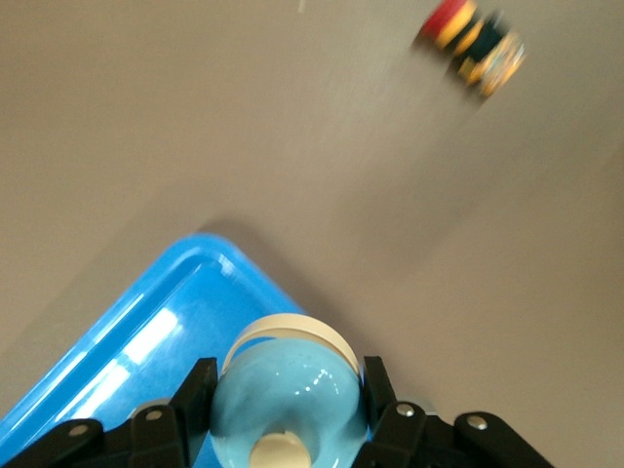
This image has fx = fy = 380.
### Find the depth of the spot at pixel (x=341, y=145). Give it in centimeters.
31.4 cm.

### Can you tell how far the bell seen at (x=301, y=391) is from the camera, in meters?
0.124 m.

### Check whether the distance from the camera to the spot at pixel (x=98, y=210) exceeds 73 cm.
No.

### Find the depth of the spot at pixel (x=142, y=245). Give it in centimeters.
31.3 cm.

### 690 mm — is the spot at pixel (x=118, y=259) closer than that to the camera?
Yes.

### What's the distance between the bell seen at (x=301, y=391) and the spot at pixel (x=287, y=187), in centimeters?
21.2 cm.

